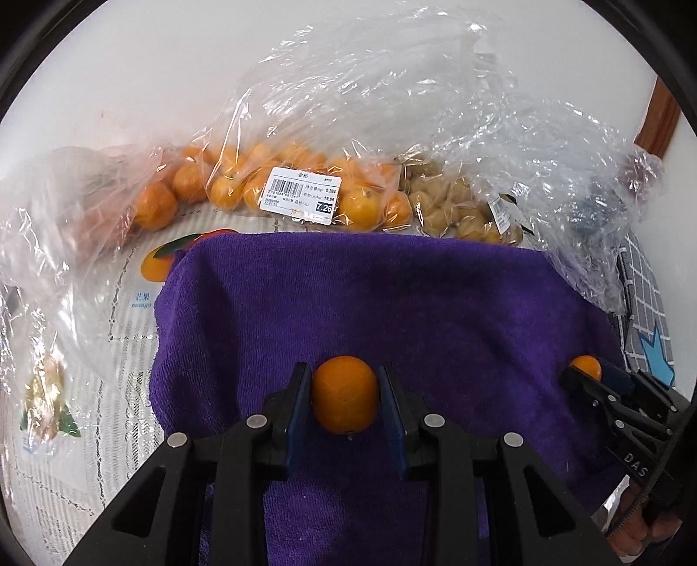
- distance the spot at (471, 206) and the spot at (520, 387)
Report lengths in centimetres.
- 14.6cm
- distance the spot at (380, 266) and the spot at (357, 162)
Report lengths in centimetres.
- 9.9cm
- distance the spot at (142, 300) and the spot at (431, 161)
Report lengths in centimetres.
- 25.8cm
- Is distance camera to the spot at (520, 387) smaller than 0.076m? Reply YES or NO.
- NO
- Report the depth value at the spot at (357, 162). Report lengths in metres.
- 0.196m
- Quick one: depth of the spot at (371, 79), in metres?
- 0.169m
